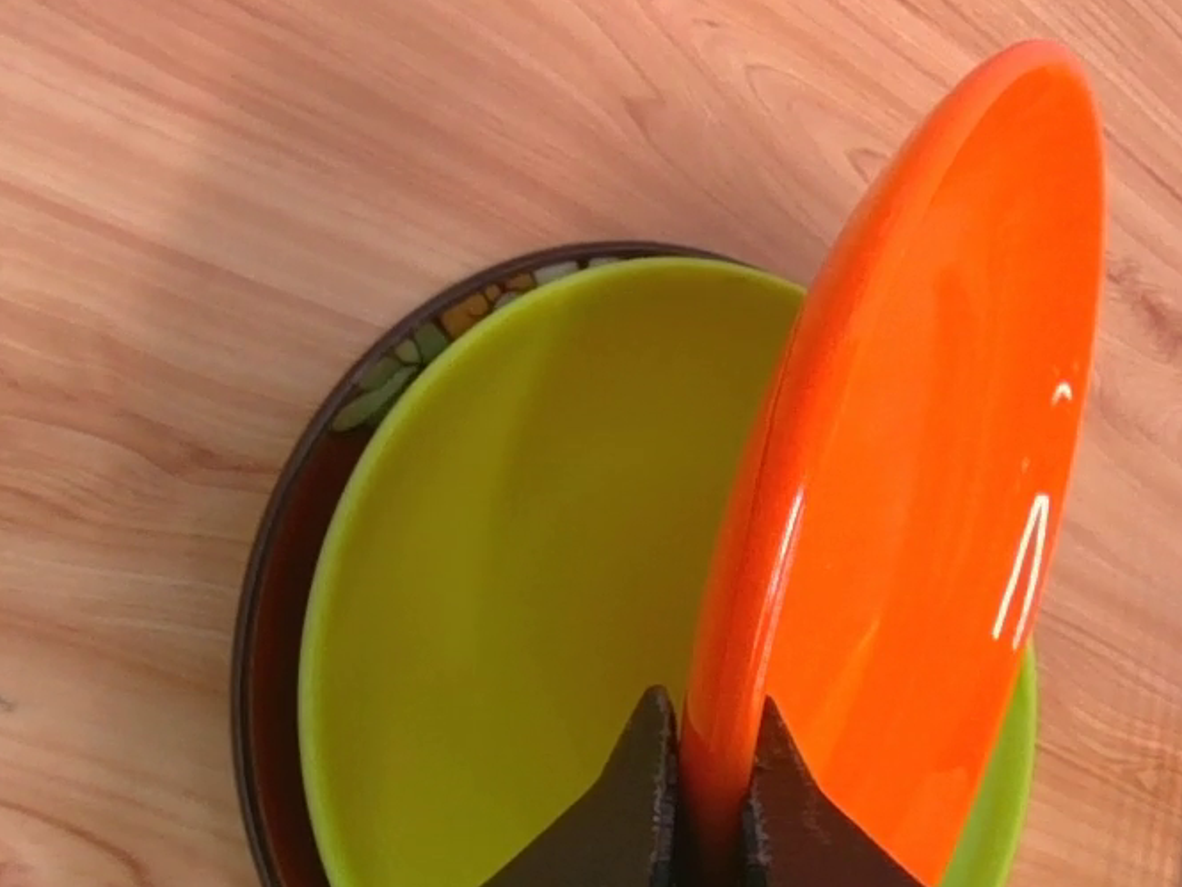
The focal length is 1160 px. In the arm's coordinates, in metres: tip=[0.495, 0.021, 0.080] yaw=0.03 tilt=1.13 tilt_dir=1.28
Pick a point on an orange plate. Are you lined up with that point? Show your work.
Orange plate: pixel (893, 512)
Spot straight below the gripper: (553, 728)
Offset right in the image ~ 0.050 m
Offset up in the image ~ 0.038 m
Image right, in the arm's axes = (cos(yaw), sin(yaw)) = (cos(0.03), sin(0.03)) = (1.000, 0.030)
Image up, in the arm's axes = (-sin(yaw), cos(yaw)) = (-0.030, 1.000)
Move = offset right * image right + offset up * image up = 0.050 * (1.000, 0.030) + 0.038 * (-0.030, 1.000) = (0.049, 0.040) m
New position = tip + move = (0.495, 0.021) + (0.049, 0.040) = (0.544, 0.061) m
Distance to move = sqrt(0.049**2 + 0.040**2) = 0.063 m
Lined up (within 0.02 m)? 0.063 >= 0.02, so no
